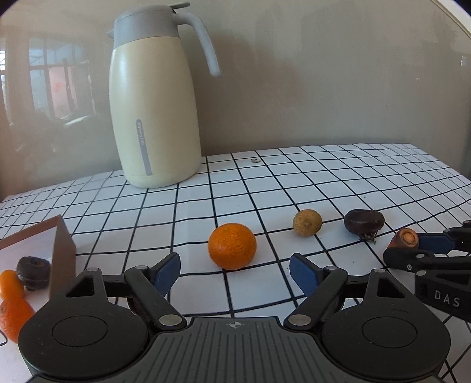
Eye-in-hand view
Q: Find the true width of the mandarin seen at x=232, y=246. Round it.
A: 4 cm or so.
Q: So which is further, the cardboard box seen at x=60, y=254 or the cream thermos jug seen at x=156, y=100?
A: The cream thermos jug sits farther back.
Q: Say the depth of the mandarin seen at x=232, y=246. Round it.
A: Close to 17 cm.
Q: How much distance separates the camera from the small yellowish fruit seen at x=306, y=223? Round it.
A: Roughly 20 cm from the viewpoint.
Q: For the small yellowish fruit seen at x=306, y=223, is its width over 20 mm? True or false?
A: true
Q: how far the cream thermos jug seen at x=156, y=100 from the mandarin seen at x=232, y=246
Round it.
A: They're about 21 cm apart.
